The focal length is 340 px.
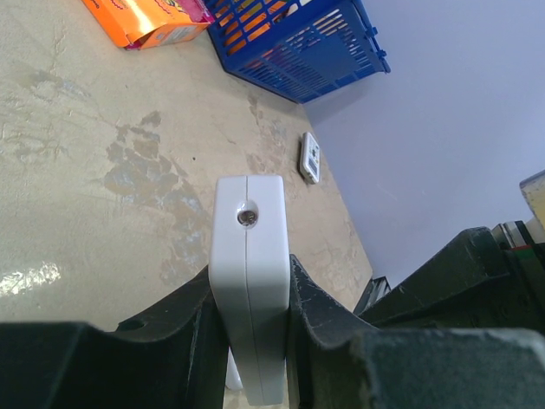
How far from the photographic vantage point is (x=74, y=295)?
202 millimetres

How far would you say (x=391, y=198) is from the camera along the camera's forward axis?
0.788 m

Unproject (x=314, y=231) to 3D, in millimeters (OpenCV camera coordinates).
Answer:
(70, 46, 568)

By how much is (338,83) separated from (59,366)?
75.8cm

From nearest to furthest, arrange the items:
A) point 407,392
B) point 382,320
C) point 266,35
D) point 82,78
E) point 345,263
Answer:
point 407,392 → point 382,320 → point 82,78 → point 266,35 → point 345,263

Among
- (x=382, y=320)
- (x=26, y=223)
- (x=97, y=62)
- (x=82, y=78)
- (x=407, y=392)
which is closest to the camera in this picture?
(x=407, y=392)

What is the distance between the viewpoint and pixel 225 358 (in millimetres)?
118

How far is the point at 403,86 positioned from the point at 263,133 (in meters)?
0.402

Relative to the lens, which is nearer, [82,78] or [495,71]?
[82,78]

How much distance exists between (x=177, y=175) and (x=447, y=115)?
635 mm

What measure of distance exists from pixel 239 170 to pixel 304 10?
22.0 cm

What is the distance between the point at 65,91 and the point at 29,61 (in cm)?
2.6

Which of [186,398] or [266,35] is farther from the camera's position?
[266,35]

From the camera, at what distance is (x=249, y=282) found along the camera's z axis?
3.30 inches

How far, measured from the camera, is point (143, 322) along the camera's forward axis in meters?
0.075

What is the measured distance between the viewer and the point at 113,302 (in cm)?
22.0

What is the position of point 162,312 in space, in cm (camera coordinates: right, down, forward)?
(-2.7, 2.6, 8.3)

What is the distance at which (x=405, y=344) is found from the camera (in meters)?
0.032

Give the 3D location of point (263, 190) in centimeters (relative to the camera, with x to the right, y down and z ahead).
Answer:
(-0.2, -0.4, 9.5)

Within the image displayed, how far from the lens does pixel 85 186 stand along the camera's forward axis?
0.775 ft

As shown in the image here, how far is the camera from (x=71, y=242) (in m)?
0.213

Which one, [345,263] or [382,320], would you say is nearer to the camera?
[382,320]

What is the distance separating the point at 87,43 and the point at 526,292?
0.348 m
